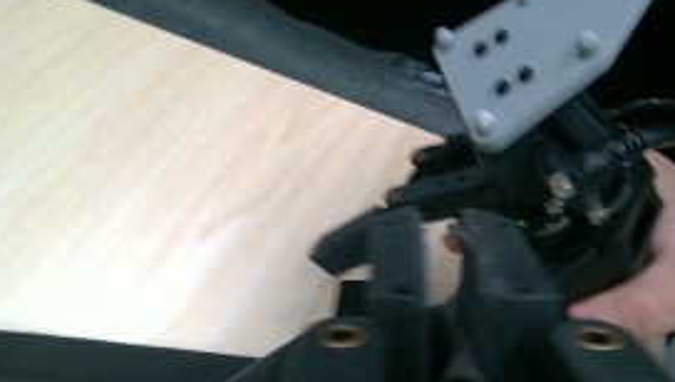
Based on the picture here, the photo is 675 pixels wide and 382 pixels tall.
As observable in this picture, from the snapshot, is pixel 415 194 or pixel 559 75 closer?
pixel 559 75

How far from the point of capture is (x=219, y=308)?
0.273m

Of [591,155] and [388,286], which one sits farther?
[591,155]

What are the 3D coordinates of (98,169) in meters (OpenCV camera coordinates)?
(-0.135, -0.011, 0.324)

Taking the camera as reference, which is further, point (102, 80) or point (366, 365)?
point (102, 80)

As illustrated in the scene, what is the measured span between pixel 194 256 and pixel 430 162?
134 millimetres

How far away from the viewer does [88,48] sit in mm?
391

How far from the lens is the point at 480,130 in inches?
6.32

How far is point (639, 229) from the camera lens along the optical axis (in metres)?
0.187

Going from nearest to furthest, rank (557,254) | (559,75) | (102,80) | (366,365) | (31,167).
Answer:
1. (366,365)
2. (559,75)
3. (557,254)
4. (31,167)
5. (102,80)

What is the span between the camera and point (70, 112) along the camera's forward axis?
35.0 centimetres

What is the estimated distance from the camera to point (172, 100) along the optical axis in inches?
14.40

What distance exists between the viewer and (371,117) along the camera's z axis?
1.221 feet

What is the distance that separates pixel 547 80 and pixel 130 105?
0.926ft

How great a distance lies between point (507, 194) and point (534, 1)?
0.060 meters

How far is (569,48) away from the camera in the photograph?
0.483 ft

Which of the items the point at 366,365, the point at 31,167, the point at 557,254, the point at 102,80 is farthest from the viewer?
the point at 102,80

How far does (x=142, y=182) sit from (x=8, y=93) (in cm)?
11.2

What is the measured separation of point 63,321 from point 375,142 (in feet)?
0.668

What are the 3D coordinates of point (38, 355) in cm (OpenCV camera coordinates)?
(-13.3, 7.4, 25.0)

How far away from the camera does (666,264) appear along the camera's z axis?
0.188 metres

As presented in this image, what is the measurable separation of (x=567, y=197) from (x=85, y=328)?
223 millimetres

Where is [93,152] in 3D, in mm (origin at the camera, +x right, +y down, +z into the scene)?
(-141, -22, 332)
